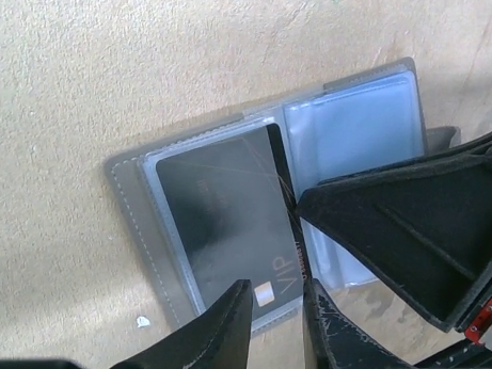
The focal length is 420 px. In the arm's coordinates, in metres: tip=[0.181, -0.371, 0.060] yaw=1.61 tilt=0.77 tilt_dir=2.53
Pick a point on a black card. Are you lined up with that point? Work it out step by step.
Black card: at (226, 188)
Where the gripper would land, going straight down: (234, 255)
Error right in the picture: about -0.003 m
Error up in the picture: about 0.030 m
Picture right, in the arm's axes = (cos(yaw), sin(yaw)) = (cos(1.61), sin(1.61)) = (-0.039, 0.999)
Picture up, in the arm's axes = (-sin(yaw), cos(yaw)) = (-0.999, -0.039)
Move = error right * picture right + error up * picture up = -0.003 * (-0.039, 0.999) + 0.030 * (-0.999, -0.039) = (-0.030, -0.004) m
Target = tip + move = (0.181, -0.371) + (-0.030, -0.004) = (0.151, -0.375) m
Length of the move = sqrt((-0.030)^2 + (-0.004)^2) = 0.030 m
Lined up (within 0.02 m)? 0.030 >= 0.02, so no
